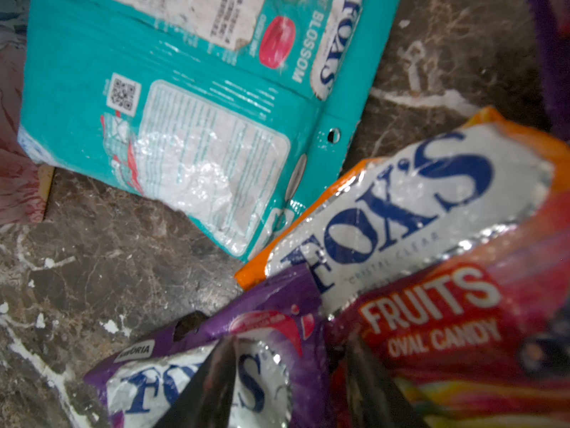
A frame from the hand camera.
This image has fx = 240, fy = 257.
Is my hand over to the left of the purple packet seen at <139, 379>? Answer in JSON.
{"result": false}
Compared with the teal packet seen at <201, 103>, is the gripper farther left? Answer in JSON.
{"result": false}
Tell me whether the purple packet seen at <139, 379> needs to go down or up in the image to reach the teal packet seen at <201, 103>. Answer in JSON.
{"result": "up"}
